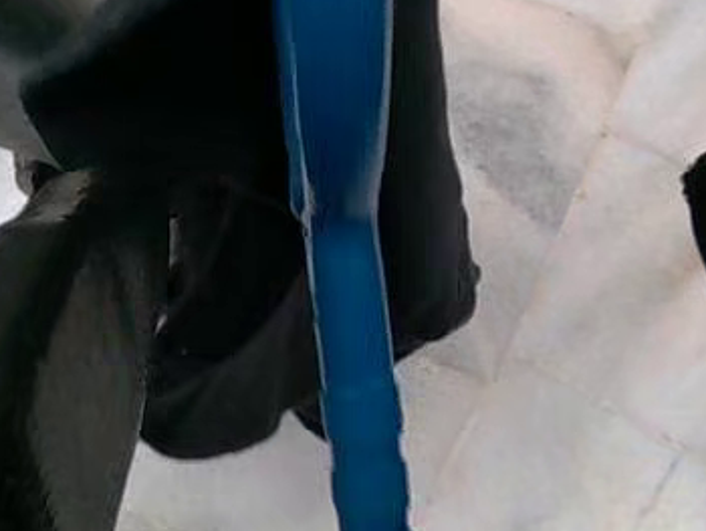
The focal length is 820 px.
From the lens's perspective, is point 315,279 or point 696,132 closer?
point 315,279

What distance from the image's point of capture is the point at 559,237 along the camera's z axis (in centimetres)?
83.0

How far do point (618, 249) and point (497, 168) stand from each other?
14.8 cm

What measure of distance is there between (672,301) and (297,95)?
793 millimetres

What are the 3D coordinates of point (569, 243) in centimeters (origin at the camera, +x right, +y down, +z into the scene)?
(22.1, -2.4, 82.9)

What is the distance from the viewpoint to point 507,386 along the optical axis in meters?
0.784

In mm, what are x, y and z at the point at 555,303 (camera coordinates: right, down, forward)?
(201, 37, 809)

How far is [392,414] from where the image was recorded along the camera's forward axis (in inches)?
4.81

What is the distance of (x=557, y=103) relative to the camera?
2.873 ft

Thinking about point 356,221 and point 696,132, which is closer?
point 356,221

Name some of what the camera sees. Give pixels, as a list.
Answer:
- blue hanger [331, 87]

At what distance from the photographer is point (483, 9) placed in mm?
908

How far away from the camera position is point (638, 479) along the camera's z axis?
0.762 metres

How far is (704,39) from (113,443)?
3.160 feet

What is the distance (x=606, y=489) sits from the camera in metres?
0.759

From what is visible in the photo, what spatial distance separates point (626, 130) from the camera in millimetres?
868

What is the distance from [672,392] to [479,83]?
1.229 ft

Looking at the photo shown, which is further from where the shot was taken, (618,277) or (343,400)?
(618,277)
